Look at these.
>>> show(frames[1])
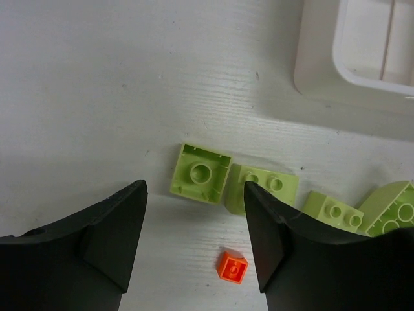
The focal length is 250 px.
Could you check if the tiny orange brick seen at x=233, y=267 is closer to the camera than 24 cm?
Yes.
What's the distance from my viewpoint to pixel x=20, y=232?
15.8 cm.
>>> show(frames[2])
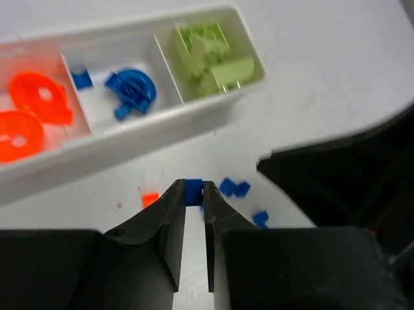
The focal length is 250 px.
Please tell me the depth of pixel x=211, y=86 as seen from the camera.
23.8 cm.
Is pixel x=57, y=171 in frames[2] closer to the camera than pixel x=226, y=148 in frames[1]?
No.
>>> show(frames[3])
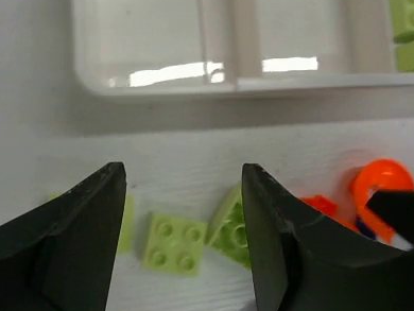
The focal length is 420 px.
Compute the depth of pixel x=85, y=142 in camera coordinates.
24.5 cm.
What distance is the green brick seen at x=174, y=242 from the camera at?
23.6 cm.
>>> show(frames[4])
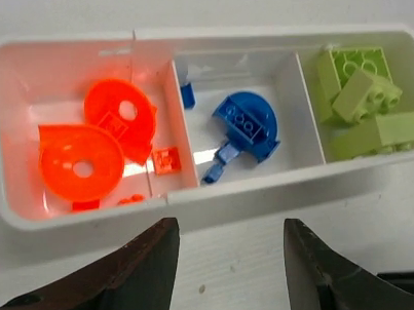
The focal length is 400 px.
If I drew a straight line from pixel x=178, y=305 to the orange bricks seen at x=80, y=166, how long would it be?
10.6 cm.
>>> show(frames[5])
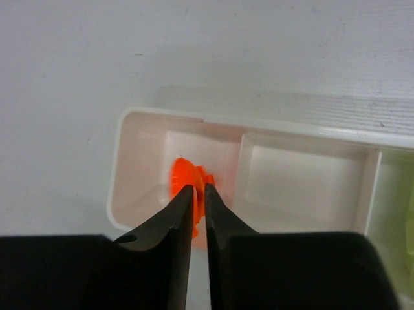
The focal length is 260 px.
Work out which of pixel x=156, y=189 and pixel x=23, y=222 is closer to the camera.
Pixel x=156, y=189.
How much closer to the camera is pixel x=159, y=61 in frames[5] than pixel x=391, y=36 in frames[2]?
16.6 cm.
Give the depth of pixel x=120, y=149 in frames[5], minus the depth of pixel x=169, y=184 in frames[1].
3.6 cm.
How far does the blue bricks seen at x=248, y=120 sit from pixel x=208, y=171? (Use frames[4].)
4.4 cm.
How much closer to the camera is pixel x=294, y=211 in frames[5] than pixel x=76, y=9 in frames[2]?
6.6 cm.
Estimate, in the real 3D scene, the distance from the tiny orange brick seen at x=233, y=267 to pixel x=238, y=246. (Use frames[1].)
1.5 cm.
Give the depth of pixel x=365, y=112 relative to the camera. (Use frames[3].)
29.1 cm.
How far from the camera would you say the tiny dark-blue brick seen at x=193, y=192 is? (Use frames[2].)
13.0 cm.
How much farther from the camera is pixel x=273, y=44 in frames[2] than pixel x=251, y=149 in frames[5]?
13.2 cm.
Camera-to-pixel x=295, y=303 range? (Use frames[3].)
7.1 cm.
